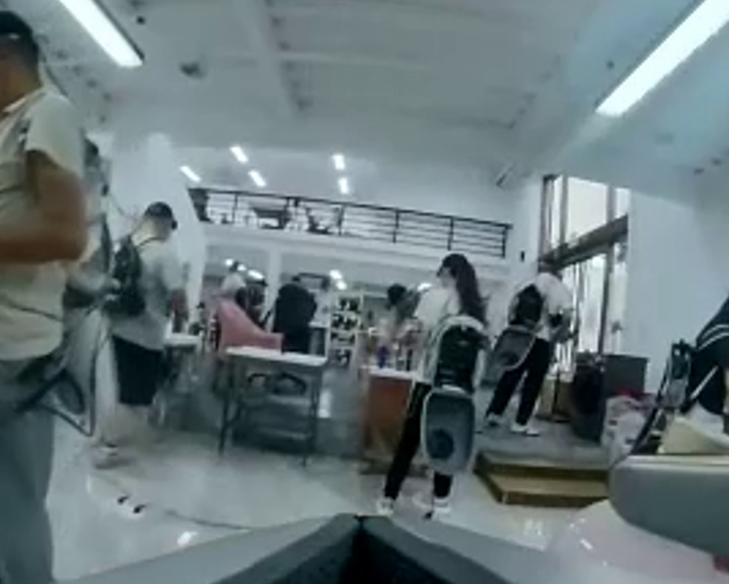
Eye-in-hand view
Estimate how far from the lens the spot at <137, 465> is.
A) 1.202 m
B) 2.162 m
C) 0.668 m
B) 2.162 m

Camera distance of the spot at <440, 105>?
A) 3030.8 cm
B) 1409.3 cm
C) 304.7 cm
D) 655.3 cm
C) 304.7 cm

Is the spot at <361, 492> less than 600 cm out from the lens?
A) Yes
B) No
A) Yes

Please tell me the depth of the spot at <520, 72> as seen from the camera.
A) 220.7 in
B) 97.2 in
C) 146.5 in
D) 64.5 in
B) 97.2 in

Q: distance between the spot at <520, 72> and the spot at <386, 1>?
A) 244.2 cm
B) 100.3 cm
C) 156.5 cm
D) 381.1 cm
B) 100.3 cm

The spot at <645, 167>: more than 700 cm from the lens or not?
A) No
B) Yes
A) No

